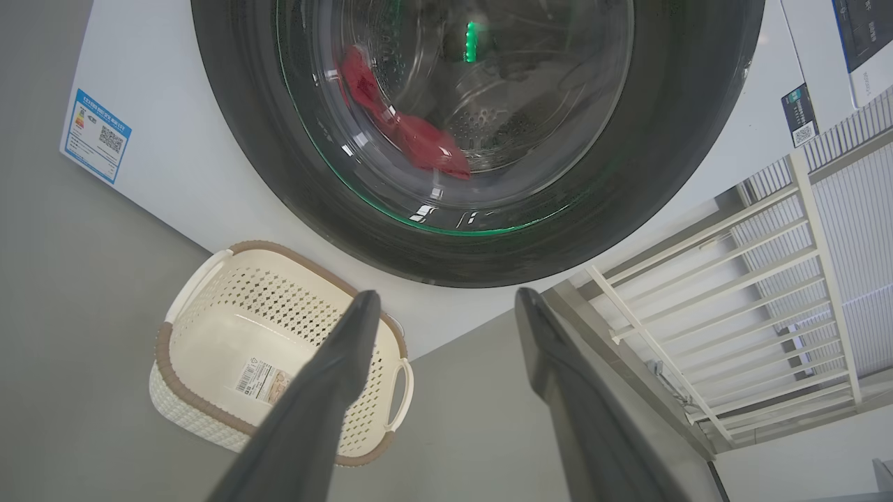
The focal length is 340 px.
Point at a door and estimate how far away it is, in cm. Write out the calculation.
Location: (663, 173)
Opposite edges: (238, 144), (712, 144)
Size in pixels = 712 − 238 = 474 px
Real size ≈ 48.3 cm
Distance = focal length × real size / size in pixels = 340 × 48.3 / 474 = 34.6 cm
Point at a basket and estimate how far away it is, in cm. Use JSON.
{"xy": [162, 348], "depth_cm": 31.0}
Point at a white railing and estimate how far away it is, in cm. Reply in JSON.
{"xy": [824, 252], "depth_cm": 145.6}
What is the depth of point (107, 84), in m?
0.365
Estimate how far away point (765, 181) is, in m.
1.388
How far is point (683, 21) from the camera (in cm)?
27.3
